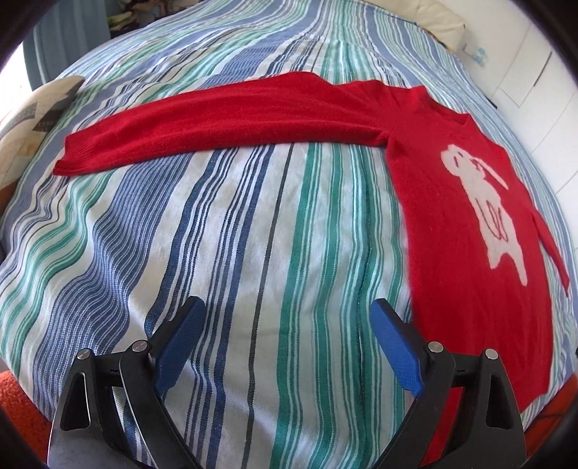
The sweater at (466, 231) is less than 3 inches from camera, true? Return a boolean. false
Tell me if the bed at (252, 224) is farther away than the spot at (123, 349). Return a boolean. true
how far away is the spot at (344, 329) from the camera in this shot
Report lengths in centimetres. 11.2
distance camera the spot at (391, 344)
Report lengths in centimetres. 8.4
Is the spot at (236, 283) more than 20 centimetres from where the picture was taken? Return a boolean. false
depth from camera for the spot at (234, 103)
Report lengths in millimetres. 177
